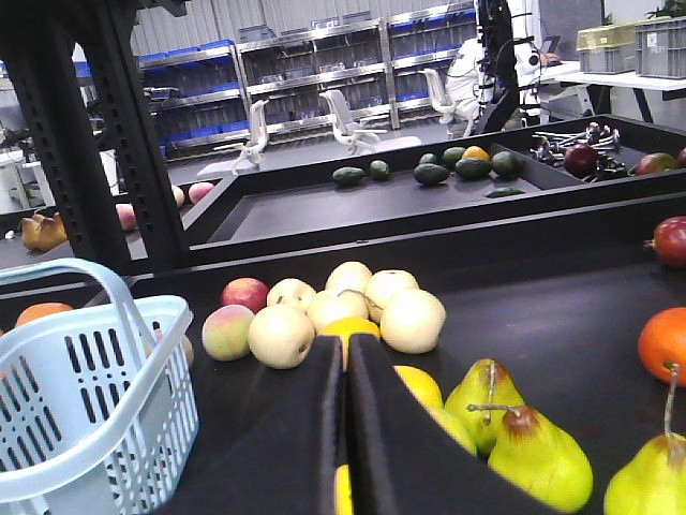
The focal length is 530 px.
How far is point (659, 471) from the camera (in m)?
0.350
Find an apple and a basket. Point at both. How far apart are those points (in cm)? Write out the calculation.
Apple: pixel (282, 332), depth ≈ 66.6 cm
Basket: pixel (68, 456), depth ≈ 34.3 cm
Difference across the image ≈ 10.4 cm
Depth difference = 66.6 − 34.3 = 32.3 cm
Total distance = √(difference across the image² + depth difference²) = √(10.4² + 32.3²) = 33.9 cm
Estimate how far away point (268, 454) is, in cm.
7.1
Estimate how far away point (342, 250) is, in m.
0.896
